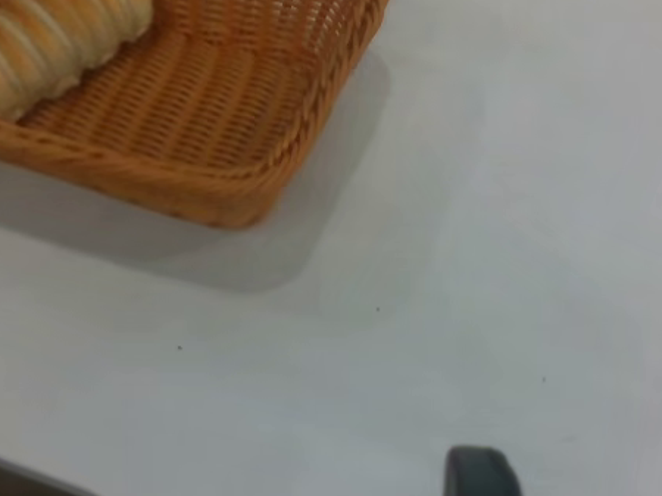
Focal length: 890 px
What's the range from the camera to the point at column 456, row 250 in cm? Answer: 50.0 cm
i need the depth for the point at column 228, row 153
Use cm. Answer: 51.4 cm
dist the point at column 315, row 359 to the point at column 221, row 408 in cm? Answer: 5.5 cm
depth check: the point at column 93, row 9 vs the point at column 221, row 408, which is farther Answer: the point at column 93, row 9
So how far away from us is the point at column 344, row 280 in this picture in cm? Answer: 48.7 cm
What's the distance from my viewpoint to the point at column 218, row 417 in cm? Answer: 44.1 cm
